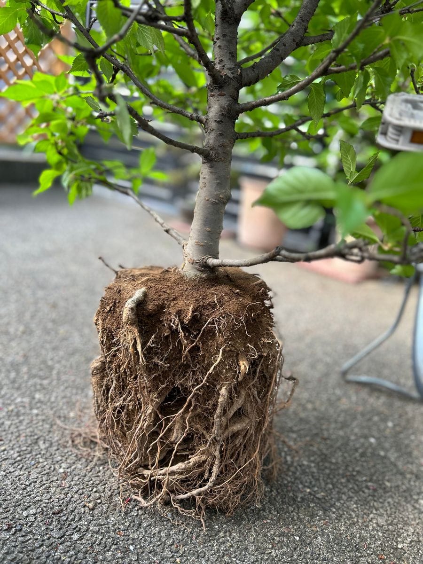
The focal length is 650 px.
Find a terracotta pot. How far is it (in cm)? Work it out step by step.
Pixel: (257, 217)
Edge pixels: (245, 176), (267, 250)
Size in the image = √((267 - 245)² + (250 - 176)²) = 77 px
True size ≈ 29.3 cm
Depth = focal length × true size / size in the image = 650 × 29.3 / 77 = 247.3 cm
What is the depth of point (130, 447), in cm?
89.9
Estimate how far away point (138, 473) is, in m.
0.910
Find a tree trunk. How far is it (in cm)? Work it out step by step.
Pixel: (216, 146)
Edge pixels: (200, 274), (223, 3)
Size in the image = √((223 - 200)² + (274 - 3)²) = 272 px
True size ≈ 36.1 cm
Depth = focal length × true size / size in the image = 650 × 36.1 / 272 = 86.3 cm
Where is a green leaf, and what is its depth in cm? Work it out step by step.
Pixel: (299, 196)
Edge pixels: (253, 205), (334, 188)
Size in the image = √((334 - 253)² + (205 - 188)²) = 83 px
True size ≈ 8.0 cm
Depth = focal length × true size / size in the image = 650 × 8.0 / 83 = 62.7 cm
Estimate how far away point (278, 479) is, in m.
0.997
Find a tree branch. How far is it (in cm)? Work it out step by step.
Pixel: (297, 123)
Edge pixels: (237, 138), (374, 101)
Size in the image = √((374 - 237)² + (138 - 101)²) = 142 px
True size ≈ 20.0 cm
Depth = focal length × true size / size in the image = 650 × 20.0 / 142 = 91.5 cm
